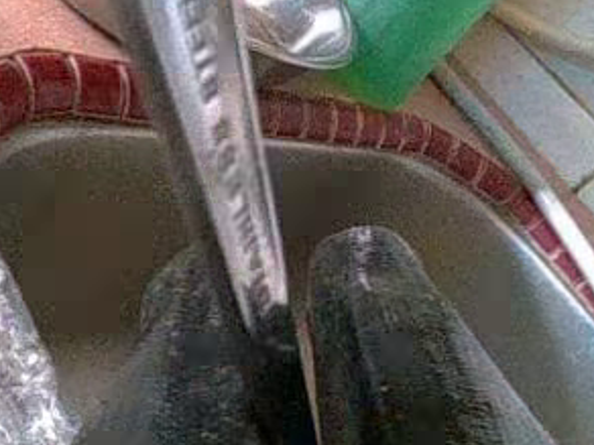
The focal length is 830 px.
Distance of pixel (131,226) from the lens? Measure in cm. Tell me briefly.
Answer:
Estimated at 29.0 centimeters.
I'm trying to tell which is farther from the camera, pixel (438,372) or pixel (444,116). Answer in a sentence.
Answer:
Pixel (444,116) lies farther out.
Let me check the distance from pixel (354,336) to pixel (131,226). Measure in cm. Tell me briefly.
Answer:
Roughly 22.7 centimeters.
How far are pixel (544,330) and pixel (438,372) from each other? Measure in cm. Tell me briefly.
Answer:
Straight line: 34.8 centimeters.
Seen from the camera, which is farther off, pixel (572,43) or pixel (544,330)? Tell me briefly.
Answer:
pixel (572,43)
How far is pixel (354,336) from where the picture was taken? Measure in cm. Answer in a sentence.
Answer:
Pixel (354,336) sits about 7.3 centimeters away.
